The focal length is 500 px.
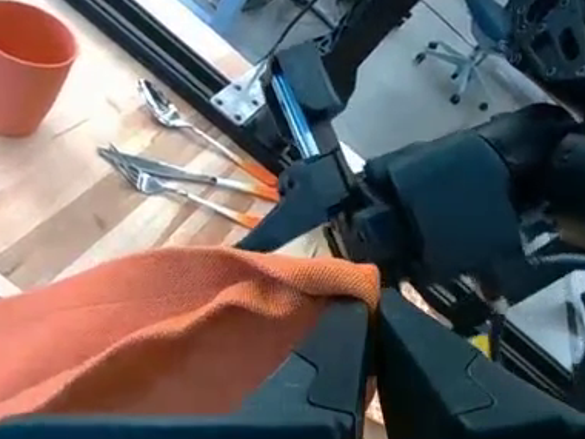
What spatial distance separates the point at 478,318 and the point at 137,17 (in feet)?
2.019

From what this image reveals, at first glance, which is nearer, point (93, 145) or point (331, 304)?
point (331, 304)

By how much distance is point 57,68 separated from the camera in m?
0.430

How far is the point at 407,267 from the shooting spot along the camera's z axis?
8.81 inches

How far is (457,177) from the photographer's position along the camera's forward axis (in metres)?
0.213

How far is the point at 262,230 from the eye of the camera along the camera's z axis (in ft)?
0.735

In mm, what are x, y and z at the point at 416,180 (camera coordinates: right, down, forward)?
(54, -17, 215)

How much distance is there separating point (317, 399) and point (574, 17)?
227 mm

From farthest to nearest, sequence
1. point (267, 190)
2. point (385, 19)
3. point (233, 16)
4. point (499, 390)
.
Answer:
point (233, 16) → point (267, 190) → point (385, 19) → point (499, 390)

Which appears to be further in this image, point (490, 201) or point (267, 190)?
point (267, 190)

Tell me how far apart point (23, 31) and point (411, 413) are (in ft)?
1.651

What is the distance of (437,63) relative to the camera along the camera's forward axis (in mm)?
3761

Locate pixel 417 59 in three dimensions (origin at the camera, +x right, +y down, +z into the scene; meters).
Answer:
(0.922, -1.172, 3.618)

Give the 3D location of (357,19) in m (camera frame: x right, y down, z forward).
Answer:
(0.068, -0.206, 0.511)

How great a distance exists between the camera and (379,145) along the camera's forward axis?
8.384 ft

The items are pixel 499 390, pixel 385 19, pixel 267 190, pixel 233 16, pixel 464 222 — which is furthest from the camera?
pixel 233 16

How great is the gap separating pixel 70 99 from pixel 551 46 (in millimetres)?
490

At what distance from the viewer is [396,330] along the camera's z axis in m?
0.082

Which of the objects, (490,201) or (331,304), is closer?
(331,304)

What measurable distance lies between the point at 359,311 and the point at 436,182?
0.448 ft

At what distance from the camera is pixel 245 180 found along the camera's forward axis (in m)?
0.626

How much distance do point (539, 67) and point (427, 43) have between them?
4.031m

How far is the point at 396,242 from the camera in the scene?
0.728 feet
